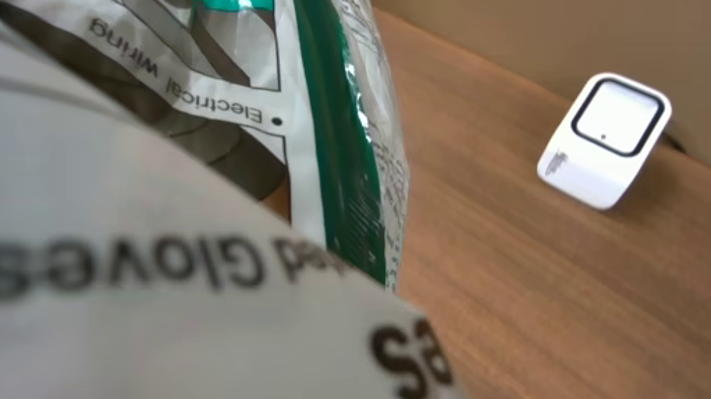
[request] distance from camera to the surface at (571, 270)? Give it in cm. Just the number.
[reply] 45.1
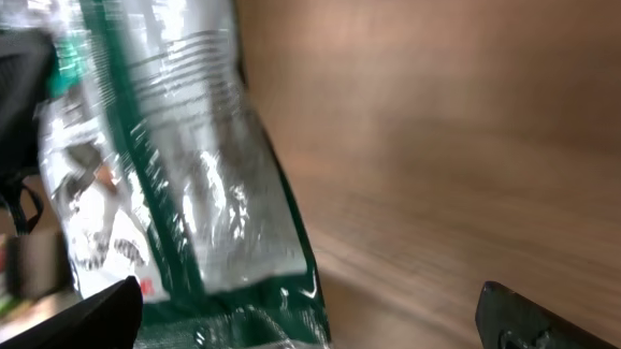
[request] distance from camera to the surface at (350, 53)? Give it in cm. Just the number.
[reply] 38.0
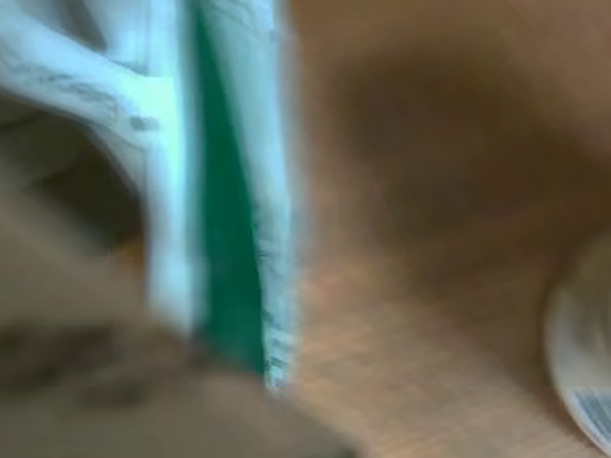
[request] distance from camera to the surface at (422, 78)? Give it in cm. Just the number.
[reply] 20.5
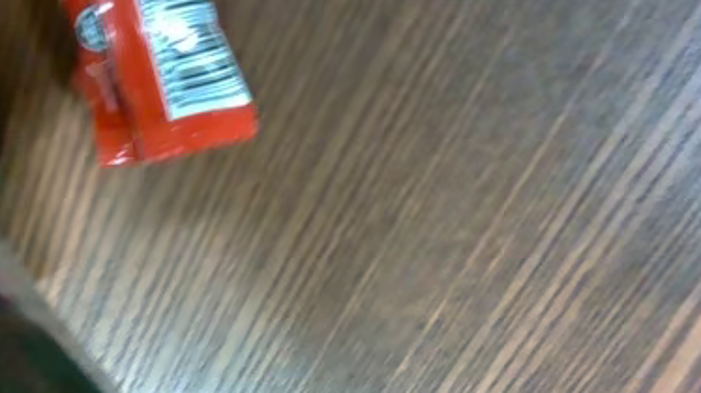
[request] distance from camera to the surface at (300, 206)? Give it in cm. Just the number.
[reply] 12.8
